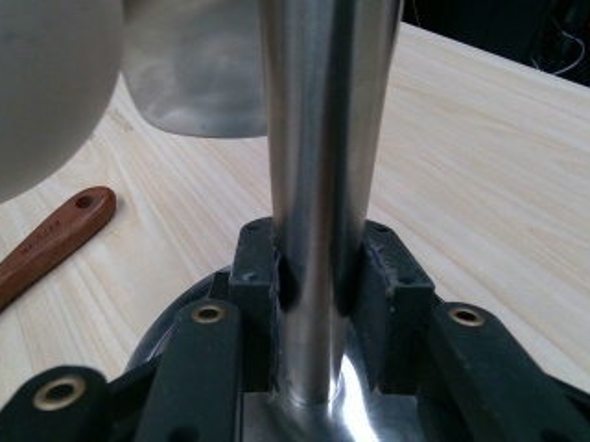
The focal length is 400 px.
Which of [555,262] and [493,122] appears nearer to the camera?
[555,262]

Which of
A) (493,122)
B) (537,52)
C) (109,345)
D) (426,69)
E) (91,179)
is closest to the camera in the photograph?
(109,345)

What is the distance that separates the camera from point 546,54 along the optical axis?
129.3 centimetres

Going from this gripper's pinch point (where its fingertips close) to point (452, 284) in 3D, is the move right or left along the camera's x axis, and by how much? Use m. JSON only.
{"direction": "right", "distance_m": 0.071}

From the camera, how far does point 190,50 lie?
0.088 meters

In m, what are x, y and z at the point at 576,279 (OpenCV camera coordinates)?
(0.132, 0.027, 0.194)

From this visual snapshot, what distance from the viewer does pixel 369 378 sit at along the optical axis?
0.274 feet

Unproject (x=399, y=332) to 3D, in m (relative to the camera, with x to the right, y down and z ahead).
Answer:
(0.019, 0.020, 0.074)

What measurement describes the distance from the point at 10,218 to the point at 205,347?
0.221 m

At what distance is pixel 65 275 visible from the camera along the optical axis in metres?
0.192

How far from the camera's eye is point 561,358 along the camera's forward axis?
6.55 inches

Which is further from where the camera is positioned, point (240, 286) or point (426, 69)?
point (426, 69)

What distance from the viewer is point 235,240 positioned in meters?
0.210

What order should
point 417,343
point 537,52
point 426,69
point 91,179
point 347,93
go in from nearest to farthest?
point 347,93, point 417,343, point 91,179, point 426,69, point 537,52

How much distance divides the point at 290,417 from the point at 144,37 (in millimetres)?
111

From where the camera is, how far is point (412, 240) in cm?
21.1

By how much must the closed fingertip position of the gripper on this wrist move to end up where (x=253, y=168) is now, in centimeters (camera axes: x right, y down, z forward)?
(-2.9, -4.0, 13.9)

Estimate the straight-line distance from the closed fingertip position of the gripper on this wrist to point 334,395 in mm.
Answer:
49

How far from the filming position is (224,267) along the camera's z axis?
0.632 ft

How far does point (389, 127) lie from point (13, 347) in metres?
0.253

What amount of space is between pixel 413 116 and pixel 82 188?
9.10 inches

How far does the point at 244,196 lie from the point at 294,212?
0.166m

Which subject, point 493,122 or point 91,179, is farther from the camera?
point 493,122

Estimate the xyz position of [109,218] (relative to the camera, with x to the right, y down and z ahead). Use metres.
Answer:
(-0.103, -0.002, 0.216)

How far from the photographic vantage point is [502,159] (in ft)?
0.854

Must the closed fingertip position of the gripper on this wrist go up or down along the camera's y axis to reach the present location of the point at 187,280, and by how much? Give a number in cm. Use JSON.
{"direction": "down", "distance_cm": 2.2}

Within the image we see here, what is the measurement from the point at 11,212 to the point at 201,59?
0.198 metres
